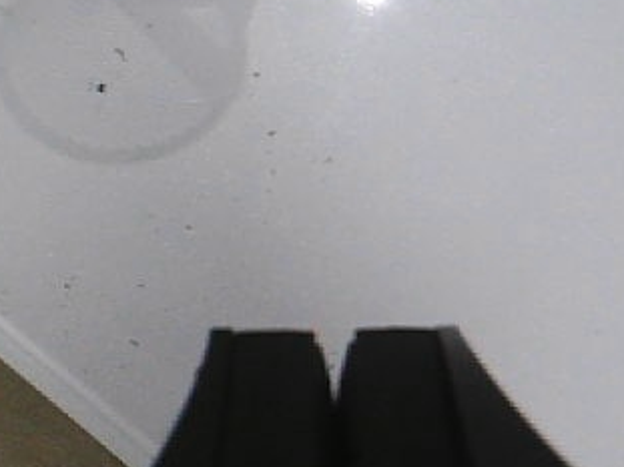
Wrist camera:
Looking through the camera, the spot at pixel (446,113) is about 0.381 m away.
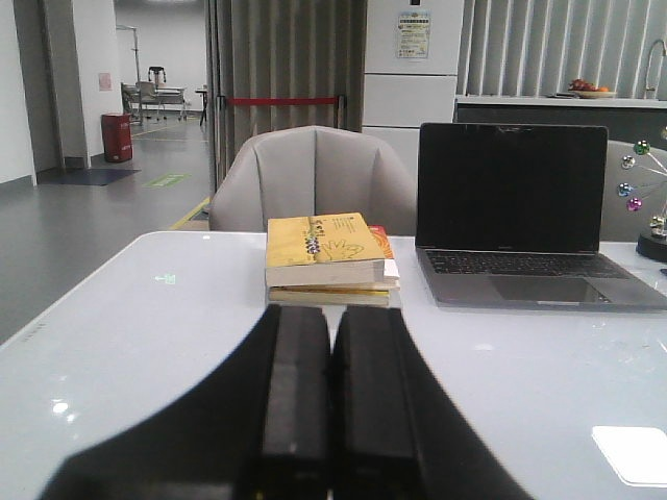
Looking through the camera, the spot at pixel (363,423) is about 0.076 m away.
